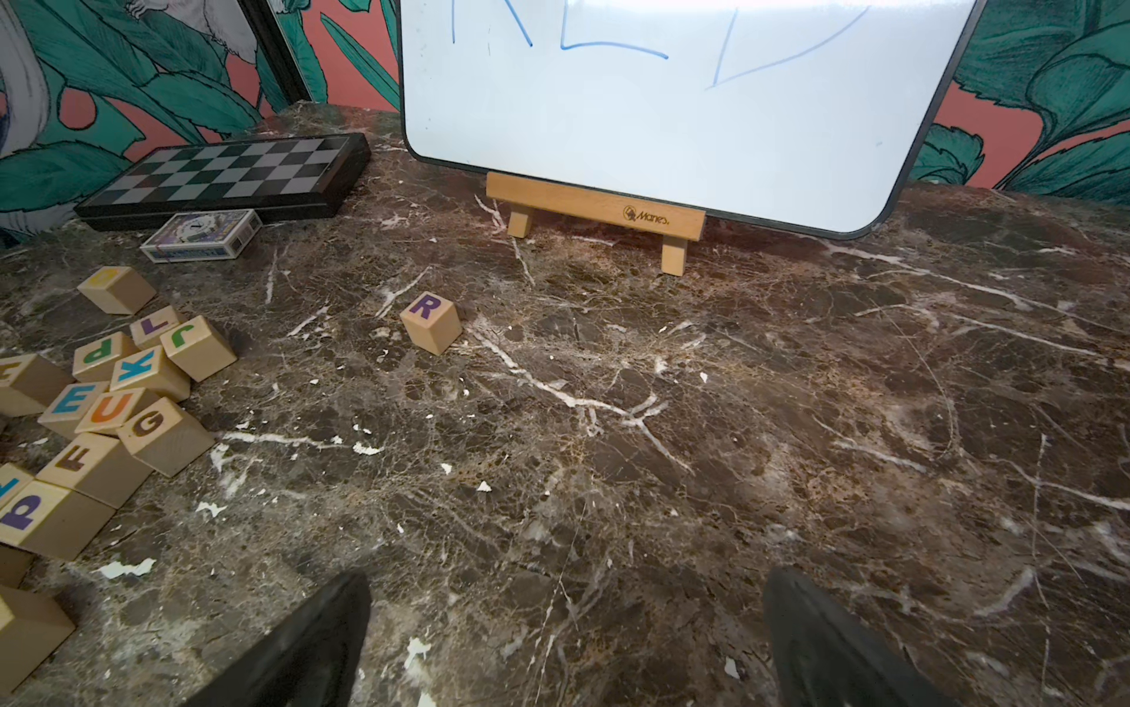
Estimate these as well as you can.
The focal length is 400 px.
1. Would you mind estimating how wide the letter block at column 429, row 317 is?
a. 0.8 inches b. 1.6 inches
b. 1.6 inches
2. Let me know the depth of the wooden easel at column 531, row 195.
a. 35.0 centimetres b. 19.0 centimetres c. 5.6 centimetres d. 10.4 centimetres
a. 35.0 centimetres
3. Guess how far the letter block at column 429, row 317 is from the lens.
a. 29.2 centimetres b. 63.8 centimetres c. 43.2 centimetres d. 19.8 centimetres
a. 29.2 centimetres
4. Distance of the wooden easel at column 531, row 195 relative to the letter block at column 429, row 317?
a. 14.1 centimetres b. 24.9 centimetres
a. 14.1 centimetres
